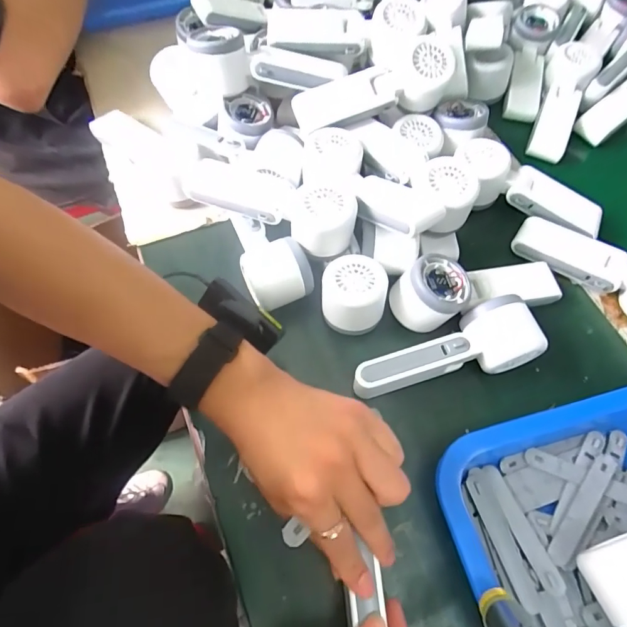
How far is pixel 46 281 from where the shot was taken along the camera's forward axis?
0.281m

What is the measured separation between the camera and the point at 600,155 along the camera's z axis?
54.7 centimetres

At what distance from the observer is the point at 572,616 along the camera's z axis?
0.301 metres

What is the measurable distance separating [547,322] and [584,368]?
0.175 ft

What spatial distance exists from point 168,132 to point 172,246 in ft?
0.456

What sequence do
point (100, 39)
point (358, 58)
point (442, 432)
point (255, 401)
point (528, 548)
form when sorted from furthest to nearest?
point (100, 39) → point (358, 58) → point (442, 432) → point (528, 548) → point (255, 401)

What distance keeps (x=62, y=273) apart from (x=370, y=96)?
13.28 inches

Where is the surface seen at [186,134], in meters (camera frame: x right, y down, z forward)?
(-0.144, -0.203, 0.489)

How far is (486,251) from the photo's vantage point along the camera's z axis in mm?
462

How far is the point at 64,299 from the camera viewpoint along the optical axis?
285 mm

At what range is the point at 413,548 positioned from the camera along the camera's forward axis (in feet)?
1.092

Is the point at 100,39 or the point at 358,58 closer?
the point at 358,58

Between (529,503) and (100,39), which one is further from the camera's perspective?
(100,39)

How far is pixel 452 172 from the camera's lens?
0.400 m

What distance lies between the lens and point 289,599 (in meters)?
0.311

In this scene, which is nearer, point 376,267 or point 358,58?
point 376,267

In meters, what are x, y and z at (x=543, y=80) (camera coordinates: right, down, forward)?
(0.294, -0.298, 0.552)

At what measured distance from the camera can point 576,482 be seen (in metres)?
0.343

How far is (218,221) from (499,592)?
0.412 meters

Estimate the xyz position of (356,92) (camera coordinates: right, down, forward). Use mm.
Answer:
(44, -226, 443)

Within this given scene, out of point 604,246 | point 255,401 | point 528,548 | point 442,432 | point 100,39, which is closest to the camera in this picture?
point 255,401

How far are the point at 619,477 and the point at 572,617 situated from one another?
111 millimetres

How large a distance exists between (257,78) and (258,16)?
182 mm
